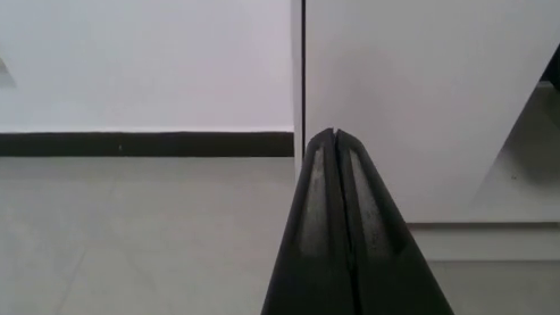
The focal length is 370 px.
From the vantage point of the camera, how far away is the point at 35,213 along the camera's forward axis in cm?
69.4

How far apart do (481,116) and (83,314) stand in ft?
2.022

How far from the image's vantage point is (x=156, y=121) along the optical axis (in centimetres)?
70.5

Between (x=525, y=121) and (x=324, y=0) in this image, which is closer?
(x=324, y=0)

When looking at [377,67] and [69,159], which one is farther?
[69,159]

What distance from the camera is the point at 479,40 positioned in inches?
11.97

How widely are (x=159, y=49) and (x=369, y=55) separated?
1.325 ft

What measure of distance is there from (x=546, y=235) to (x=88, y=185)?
0.843 meters

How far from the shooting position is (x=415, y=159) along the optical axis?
412mm

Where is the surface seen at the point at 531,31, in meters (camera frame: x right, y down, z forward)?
(0.213, -0.107, 0.295)

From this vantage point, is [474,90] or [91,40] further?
[91,40]

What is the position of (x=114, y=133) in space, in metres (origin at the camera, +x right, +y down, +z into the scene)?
(-0.316, -0.046, 0.722)

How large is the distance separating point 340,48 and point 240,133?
421mm

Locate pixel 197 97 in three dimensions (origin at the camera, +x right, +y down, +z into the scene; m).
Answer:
(-0.147, -0.107, 0.666)

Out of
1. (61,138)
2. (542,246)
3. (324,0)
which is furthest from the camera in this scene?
(61,138)

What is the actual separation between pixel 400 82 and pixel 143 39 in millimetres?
431

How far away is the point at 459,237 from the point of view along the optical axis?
0.610 metres

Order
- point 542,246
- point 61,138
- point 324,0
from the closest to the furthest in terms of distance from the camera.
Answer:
point 324,0
point 542,246
point 61,138

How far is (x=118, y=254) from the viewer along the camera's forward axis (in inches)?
25.05

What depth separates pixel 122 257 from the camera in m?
0.632

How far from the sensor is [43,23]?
1.912 ft

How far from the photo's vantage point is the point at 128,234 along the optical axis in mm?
658

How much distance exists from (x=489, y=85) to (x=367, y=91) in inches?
4.59
